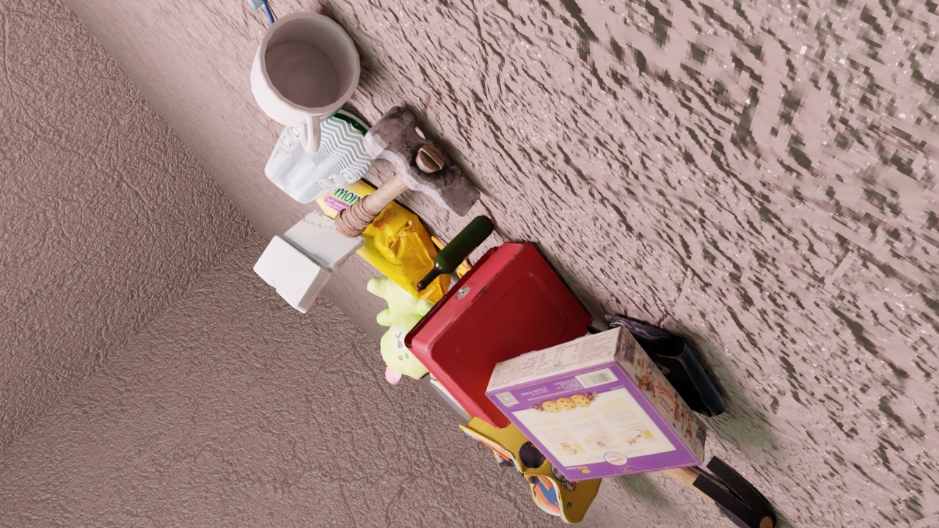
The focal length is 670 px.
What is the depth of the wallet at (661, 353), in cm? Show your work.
Edges: (619, 314), (721, 414)
Actual size ≈ 13.0 cm
Size in pixels = √((721 - 619)² + (414 - 314)²) = 143 px
Depth = focal length · actual size / size in pixels = 670 · 13.0 / 143 = 60.9 cm
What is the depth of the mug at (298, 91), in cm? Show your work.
Edges: (333, 20), (272, 119)
Actual size ≈ 11.2 cm
Size in pixels = √((333 - 272)² + (119 - 20)²) = 116 px
Depth = focal length · actual size / size in pixels = 670 · 11.2 / 116 = 64.7 cm
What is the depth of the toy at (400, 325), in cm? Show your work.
Edges: (376, 276), (398, 382)
Actual size ≈ 18.8 cm
Size in pixels = √((398 - 376)² + (382 - 276)²) = 108 px
Depth = focal length · actual size / size in pixels = 670 · 18.8 / 108 = 116.6 cm
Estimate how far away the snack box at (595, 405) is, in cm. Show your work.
Edges: (493, 403), (688, 405)
Actual size ≈ 17.7 cm
Size in pixels = √((688 - 493)² + (405 - 403)²) = 195 px
Depth = focal length · actual size / size in pixels = 670 · 17.7 / 195 = 60.8 cm
